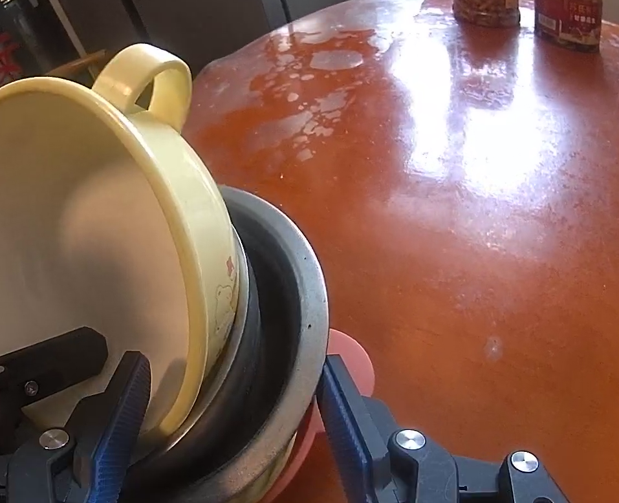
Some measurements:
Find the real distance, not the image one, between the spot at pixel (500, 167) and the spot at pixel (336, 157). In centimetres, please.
approximately 12.4 cm
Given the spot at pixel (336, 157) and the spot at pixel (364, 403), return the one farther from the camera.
the spot at pixel (336, 157)
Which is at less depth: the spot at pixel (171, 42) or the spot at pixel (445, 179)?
the spot at pixel (445, 179)
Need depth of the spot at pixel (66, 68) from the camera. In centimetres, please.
approximately 90.2 cm
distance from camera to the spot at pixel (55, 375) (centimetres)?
approximately 10.6 cm
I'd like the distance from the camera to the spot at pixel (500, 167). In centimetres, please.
approximately 26.0 cm
